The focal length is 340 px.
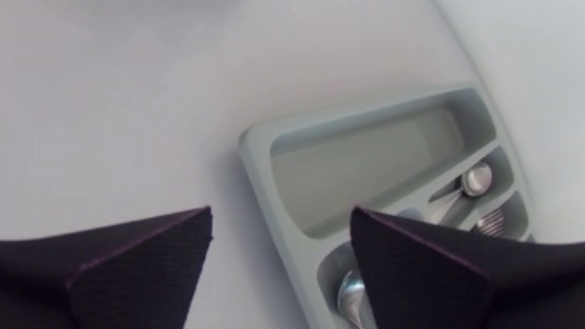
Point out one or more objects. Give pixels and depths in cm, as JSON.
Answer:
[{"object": "organizer", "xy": [377, 158], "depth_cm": 31.8}]

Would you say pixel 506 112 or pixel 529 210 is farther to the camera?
pixel 506 112

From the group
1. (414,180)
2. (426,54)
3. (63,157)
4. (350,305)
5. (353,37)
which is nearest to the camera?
(63,157)

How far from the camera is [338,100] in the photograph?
31.7 cm

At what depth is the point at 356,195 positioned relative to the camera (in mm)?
286

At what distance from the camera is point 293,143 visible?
0.255 meters

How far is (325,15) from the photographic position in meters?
0.355

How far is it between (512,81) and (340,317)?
0.593 metres

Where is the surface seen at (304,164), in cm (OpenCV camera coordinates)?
(0.9, 0.0, 26.7)

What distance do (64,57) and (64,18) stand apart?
0.035 metres

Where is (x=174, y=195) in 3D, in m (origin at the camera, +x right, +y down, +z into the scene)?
(-0.073, 0.020, 0.202)

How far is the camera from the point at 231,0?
0.929 feet

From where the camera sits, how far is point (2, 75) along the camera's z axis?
15.1cm

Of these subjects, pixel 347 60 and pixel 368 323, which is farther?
pixel 347 60

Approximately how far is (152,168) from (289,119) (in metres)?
0.095

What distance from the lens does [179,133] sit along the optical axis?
0.708 feet

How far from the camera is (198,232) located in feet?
0.341

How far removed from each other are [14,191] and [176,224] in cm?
13.7
